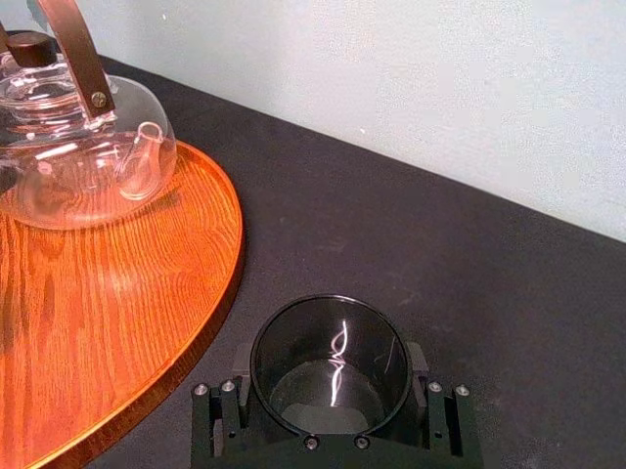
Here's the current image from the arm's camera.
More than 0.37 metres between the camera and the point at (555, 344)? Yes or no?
No.
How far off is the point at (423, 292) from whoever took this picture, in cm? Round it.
I'd estimate 25 centimetres.
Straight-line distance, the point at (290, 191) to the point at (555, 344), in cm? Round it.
They're about 22 centimetres apart.
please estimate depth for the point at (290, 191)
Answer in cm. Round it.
33 centimetres.
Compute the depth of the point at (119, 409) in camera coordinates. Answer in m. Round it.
Roughly 0.18 metres.
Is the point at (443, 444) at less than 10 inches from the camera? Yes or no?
Yes.
